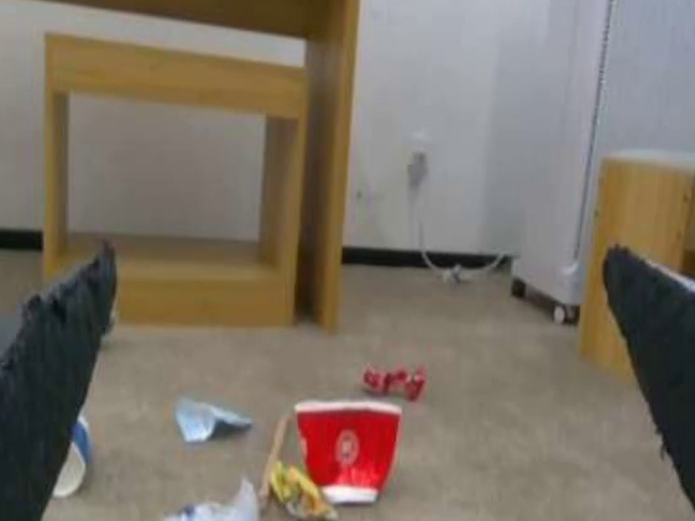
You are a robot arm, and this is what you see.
Work out whether the spot at (199, 45) or the spot at (455, 262) is the more distant one. Format: JSON
Answer: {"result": "spot at (455, 262)"}
